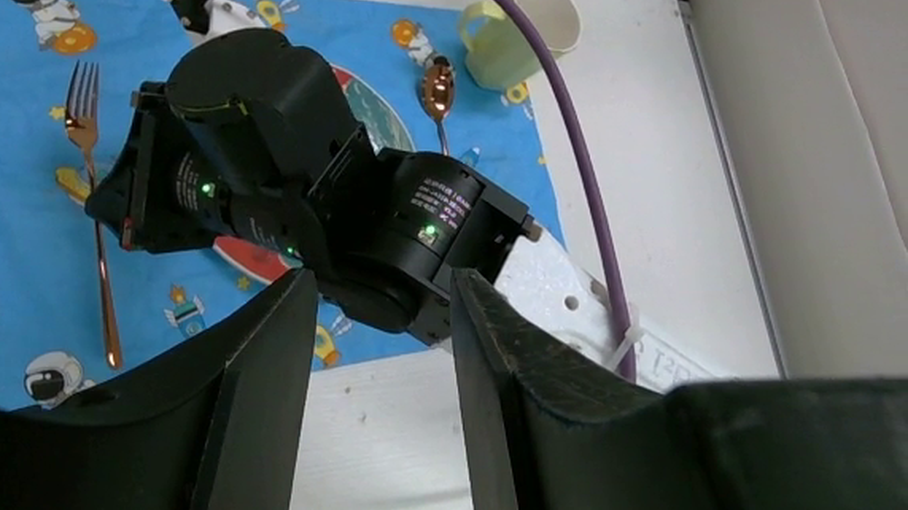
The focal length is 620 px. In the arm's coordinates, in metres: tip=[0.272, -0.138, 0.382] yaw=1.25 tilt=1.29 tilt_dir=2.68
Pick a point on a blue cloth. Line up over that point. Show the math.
Blue cloth: at (19, 320)
Spot straight below the gripper: (180, 394)
Offset right in the picture ≈ -0.114 m
Offset up in the picture ≈ 0.045 m
Picture right, in the arm's axes = (cos(yaw), sin(yaw)) = (cos(1.25), sin(1.25)) = (0.315, 0.949)
Picture up, in the arm's axes = (-sin(yaw), cos(yaw)) = (-0.949, 0.315)
Move = offset right · picture right + offset up · picture up = -0.114 · (0.315, 0.949) + 0.045 · (-0.949, 0.315) = (-0.079, -0.094) m
Goal = tip + move = (0.272, -0.138) + (-0.079, -0.094) = (0.193, -0.232) m
Distance to move = √((-0.079)² + (-0.094)²) = 0.123 m
Already lined up (within 0.02 m)? 0.123 ≥ 0.02, so no
